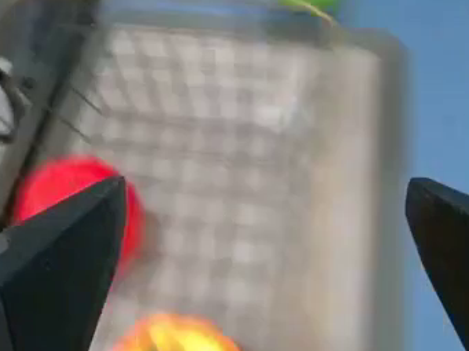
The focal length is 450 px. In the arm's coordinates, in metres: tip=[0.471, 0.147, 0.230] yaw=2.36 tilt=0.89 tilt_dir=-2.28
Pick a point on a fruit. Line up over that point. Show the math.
Fruit: pixel (175, 340)
Spot straight below the gripper: (273, 323)
Error right in the image ≈ -0.052 m
Error up in the image ≈ -0.015 m
Image right, in the arm's axes = (cos(yaw), sin(yaw)) = (cos(2.36), sin(2.36)) = (-0.710, 0.704)
Image up, in the arm's axes = (-sin(yaw), cos(yaw)) = (-0.704, -0.710)
Move = error right × image right + error up × image up = -0.052 × (-0.710, 0.704) + (-0.015) × (-0.704, -0.710) = (0.047, -0.026) m
Target = tip + move = (0.471, 0.147) + (0.047, -0.026) = (0.518, 0.121) m
Length of the move = √(0.047² + (-0.026)²) = 0.054 m
Already lined up (within 0.02 m)? 0.054 ≥ 0.02, so no
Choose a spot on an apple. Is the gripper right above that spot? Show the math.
Apple: pixel (58, 181)
Spot straight below the gripper: (273, 323)
Error right in the image ≈ -0.131 m
Error up in the image ≈ 0.077 m
Image right, in the arm's axes = (cos(yaw), sin(yaw)) = (cos(2.36), sin(2.36)) = (-0.710, 0.704)
Image up, in the arm's axes = (-sin(yaw), cos(yaw)) = (-0.704, -0.710)
Move = error right × image right + error up × image up = -0.131 × (-0.710, 0.704) + 0.077 × (-0.704, -0.710) = (0.039, -0.147) m
Target = tip + move = (0.471, 0.147) + (0.039, -0.147) = (0.510, 0.000) m
Length of the move = √(0.039² + (-0.147)²) = 0.152 m
Lined up (within 0.02 m)? 0.152 ≥ 0.02, so no
